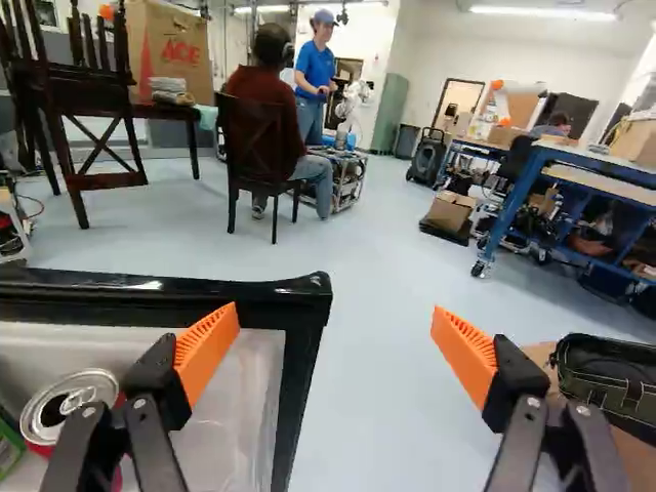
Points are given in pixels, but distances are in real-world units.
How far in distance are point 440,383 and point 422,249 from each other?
1343 millimetres

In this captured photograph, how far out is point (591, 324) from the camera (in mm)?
1665

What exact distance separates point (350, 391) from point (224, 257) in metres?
1.091

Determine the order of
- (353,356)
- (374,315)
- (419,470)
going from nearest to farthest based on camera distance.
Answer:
(419,470), (353,356), (374,315)

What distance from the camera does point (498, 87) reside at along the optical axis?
403.8 centimetres

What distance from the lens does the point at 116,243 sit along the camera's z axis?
1472mm

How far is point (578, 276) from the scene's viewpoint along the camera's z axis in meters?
2.325

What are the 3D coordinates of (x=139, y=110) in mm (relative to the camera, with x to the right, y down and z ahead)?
(-1307, -967, 1586)

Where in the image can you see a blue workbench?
(523, 199)

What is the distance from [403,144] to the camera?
6473mm

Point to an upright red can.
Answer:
(59, 410)

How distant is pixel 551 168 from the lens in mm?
1652

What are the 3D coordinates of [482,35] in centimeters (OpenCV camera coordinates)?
(306.0, -468.0, 503.6)

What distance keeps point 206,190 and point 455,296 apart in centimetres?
245.9

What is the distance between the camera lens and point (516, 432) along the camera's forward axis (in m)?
0.091

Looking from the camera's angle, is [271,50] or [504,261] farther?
[504,261]

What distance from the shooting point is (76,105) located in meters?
1.295

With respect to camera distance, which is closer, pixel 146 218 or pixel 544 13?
pixel 146 218

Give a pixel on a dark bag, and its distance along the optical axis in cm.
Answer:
(609, 379), 74.8 cm

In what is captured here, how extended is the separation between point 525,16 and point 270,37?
629.2 cm
